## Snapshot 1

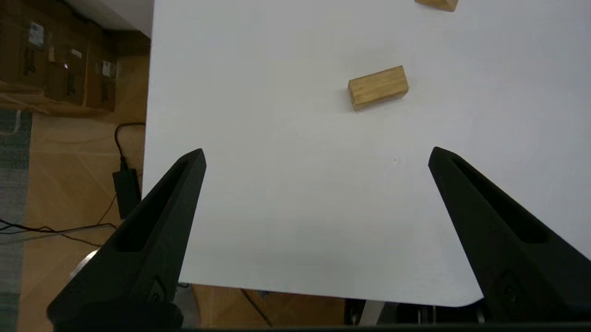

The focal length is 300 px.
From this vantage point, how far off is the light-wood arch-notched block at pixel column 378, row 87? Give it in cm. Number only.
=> 32.6
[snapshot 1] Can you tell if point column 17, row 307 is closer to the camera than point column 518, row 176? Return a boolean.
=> false
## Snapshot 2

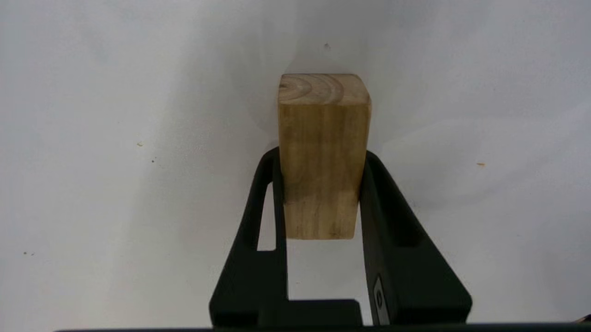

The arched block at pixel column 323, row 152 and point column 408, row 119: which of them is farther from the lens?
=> point column 408, row 119
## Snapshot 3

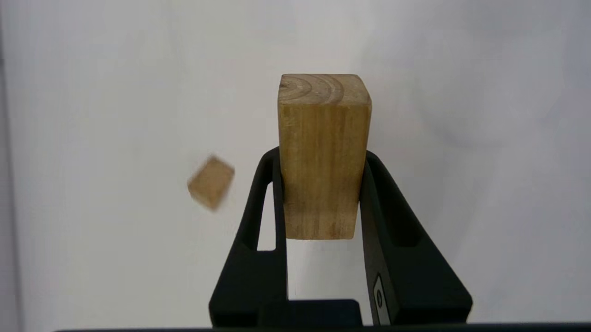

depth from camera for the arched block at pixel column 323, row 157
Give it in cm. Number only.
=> 10.2
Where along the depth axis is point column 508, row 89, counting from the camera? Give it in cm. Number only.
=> 19.7
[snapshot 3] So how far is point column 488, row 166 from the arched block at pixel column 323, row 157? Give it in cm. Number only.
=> 16.7
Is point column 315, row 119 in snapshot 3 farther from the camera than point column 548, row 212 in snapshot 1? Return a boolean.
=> false
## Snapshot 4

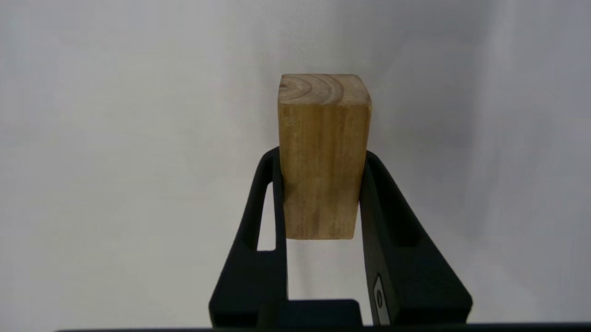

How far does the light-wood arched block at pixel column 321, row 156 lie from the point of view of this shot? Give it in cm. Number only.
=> 10.3
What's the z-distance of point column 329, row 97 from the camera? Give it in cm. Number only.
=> 9.7
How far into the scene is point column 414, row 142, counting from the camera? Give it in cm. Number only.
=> 14.9
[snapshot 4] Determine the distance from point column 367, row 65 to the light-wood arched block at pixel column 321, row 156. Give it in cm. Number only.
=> 5.8
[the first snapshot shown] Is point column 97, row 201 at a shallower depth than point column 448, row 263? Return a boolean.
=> false
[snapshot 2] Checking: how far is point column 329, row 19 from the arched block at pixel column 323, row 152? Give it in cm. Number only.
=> 4.8
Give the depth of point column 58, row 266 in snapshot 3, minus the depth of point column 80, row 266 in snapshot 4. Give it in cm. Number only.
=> 11.9
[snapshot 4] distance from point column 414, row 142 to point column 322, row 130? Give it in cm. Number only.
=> 7.2
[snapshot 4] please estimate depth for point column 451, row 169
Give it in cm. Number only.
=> 15.3
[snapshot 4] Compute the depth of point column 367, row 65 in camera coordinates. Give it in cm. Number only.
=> 13.5
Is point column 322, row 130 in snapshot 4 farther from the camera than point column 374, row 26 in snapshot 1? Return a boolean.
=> false
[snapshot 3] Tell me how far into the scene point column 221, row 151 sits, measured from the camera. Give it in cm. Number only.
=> 26.0
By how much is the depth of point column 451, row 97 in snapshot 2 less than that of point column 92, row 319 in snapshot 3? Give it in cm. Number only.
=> 24.0
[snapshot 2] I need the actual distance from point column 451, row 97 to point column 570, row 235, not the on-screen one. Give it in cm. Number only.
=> 11.7
